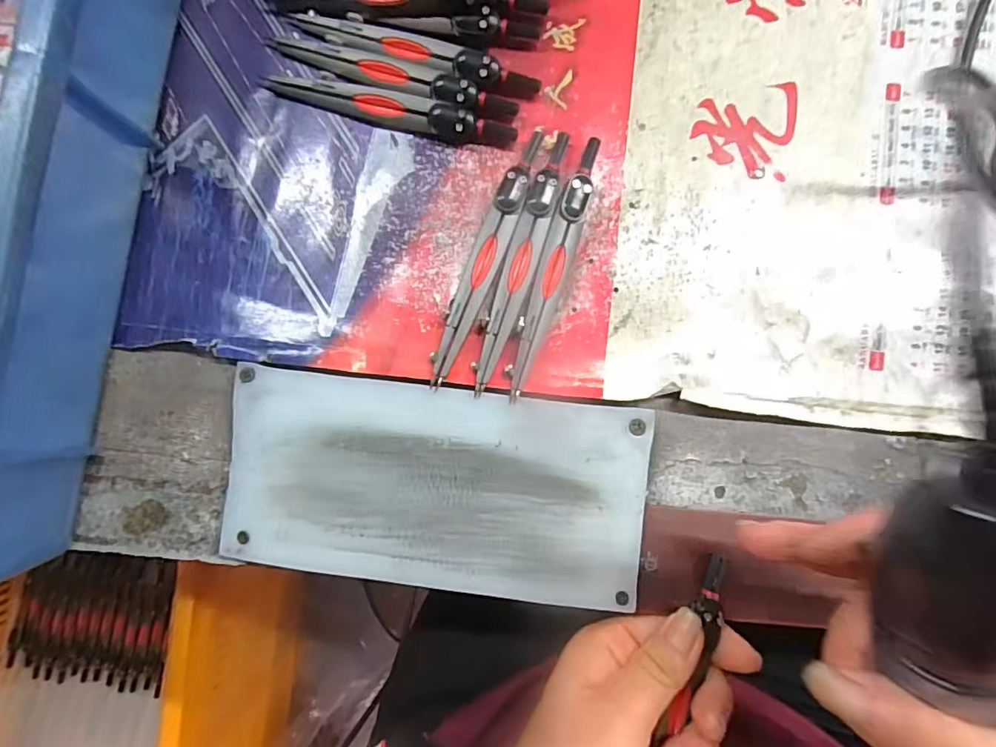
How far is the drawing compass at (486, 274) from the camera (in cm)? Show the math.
Edges: (536, 129), (436, 387)
Real span ~ 13.3 cm
Span in pixels = sqrt((536 - 436)**2 + (387 - 129)**2) = 277 px
Focal length ~ 520 px
Distance = focal length * real span / span in pixels = 520 * 13.3 / 277 = 25.0 cm
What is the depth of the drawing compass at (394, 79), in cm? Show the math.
Edges: (269, 42), (519, 108)
Real span ~ 12.7 cm
Span in pixels = sqrt((519 - 269)**2 + (108 - 42)**2) = 259 px
Distance = focal length * real span / span in pixels = 520 * 12.7 / 259 = 25.5 cm
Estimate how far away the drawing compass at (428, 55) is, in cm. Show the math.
Edges: (289, 13), (539, 92)
Real span ~ 13.0 cm
Span in pixels = sqrt((539 - 289)**2 + (92 - 13)**2) = 262 px
Distance = focal length * real span / span in pixels = 520 * 13.0 / 262 = 25.8 cm
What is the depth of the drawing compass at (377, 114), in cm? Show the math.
Edges: (265, 80), (516, 138)
Real span ~ 12.8 cm
Span in pixels = sqrt((516 - 265)**2 + (138 - 80)**2) = 258 px
Distance = focal length * real span / span in pixels = 520 * 12.8 / 258 = 25.8 cm
